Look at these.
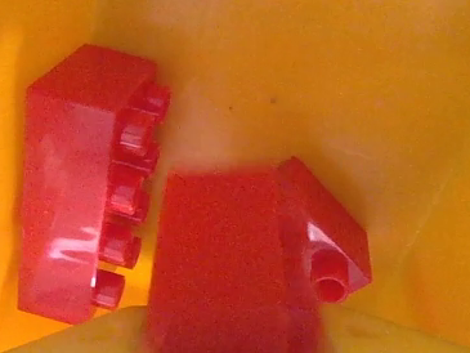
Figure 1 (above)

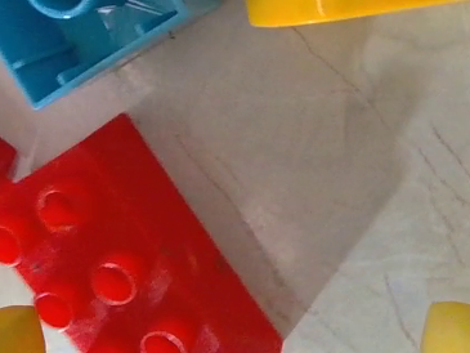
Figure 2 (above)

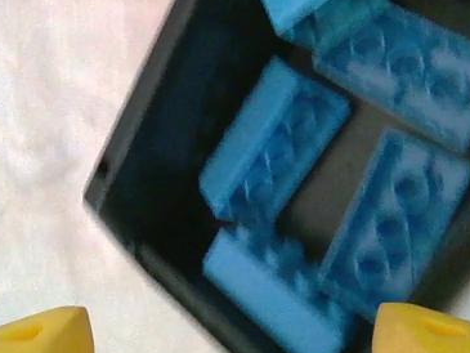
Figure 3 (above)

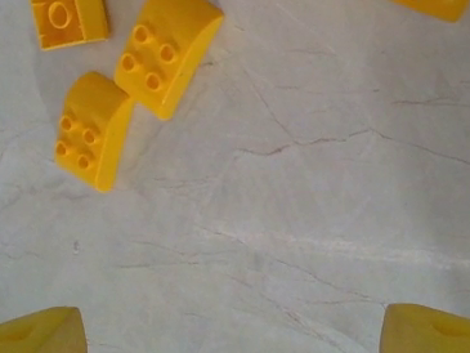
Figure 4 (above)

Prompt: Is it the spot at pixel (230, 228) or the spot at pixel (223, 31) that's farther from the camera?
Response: The spot at pixel (230, 228).

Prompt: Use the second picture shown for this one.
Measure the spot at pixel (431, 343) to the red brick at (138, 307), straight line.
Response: 54 millimeters.

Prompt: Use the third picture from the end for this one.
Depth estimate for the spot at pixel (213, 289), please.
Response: 103 millimeters.

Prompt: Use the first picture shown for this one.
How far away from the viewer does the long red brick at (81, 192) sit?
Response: 107 millimeters.

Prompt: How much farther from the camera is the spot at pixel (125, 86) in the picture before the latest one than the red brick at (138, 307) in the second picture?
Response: 187 millimeters.

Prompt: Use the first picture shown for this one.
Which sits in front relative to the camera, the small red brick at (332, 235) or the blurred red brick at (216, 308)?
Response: The blurred red brick.

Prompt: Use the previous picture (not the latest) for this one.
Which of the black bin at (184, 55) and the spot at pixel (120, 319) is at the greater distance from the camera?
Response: The spot at pixel (120, 319).

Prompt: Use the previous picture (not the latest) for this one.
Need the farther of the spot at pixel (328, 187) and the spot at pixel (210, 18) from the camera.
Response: The spot at pixel (328, 187).

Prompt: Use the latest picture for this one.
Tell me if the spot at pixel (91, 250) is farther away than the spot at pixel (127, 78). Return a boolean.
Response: True

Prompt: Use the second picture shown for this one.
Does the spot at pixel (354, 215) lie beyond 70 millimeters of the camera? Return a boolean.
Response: True

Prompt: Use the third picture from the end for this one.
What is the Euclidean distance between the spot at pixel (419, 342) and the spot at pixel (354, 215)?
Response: 32 millimeters.

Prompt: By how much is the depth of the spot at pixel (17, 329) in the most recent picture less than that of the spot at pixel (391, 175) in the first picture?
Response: 46 millimeters.

